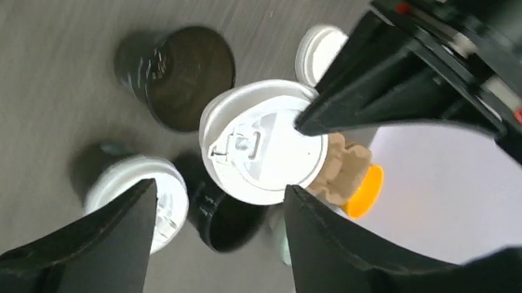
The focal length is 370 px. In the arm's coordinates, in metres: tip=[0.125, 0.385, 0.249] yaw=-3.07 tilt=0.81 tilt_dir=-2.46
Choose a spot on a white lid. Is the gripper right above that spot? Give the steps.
White lid: at (134, 169)
Where the gripper would land: (44, 78)
Error right in the image ~ 0.027 m
Error up in the image ~ -0.057 m
Image right, in the arm's axes = (cos(yaw), sin(yaw)) = (cos(-3.07), sin(-3.07)) = (-0.997, -0.072)
Image up, in the arm's axes = (-sin(yaw), cos(yaw)) = (0.072, -0.997)
Move = error right * image right + error up * image up = 0.027 * (-0.997, -0.072) + (-0.057) * (0.072, -0.997) = (-0.031, 0.055) m
Goal = tip + move = (0.125, 0.385) + (-0.031, 0.055) = (0.094, 0.440) m
Distance to move = sqrt((-0.031)**2 + 0.055**2) = 0.063 m
Lined up (within 0.02 m)? 0.063 >= 0.02, so no
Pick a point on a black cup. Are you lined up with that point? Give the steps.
Black cup: at (175, 72)
Where the gripper would land: (44, 78)
Error right in the image ~ 0.109 m
Error up in the image ~ -0.005 m
Image right, in the arm's axes = (cos(yaw), sin(yaw)) = (cos(-3.07), sin(-3.07)) = (-0.997, -0.072)
Image up, in the arm's axes = (-sin(yaw), cos(yaw)) = (0.072, -0.997)
Move = error right * image right + error up * image up = 0.109 * (-0.997, -0.072) + (-0.005) * (0.072, -0.997) = (-0.109, -0.003) m
Goal = tip + move = (0.125, 0.385) + (-0.109, -0.003) = (0.016, 0.382) m
Distance to move = sqrt((-0.109)**2 + (-0.003)**2) = 0.109 m
Lined up (within 0.02 m)? 0.109 >= 0.02, so no
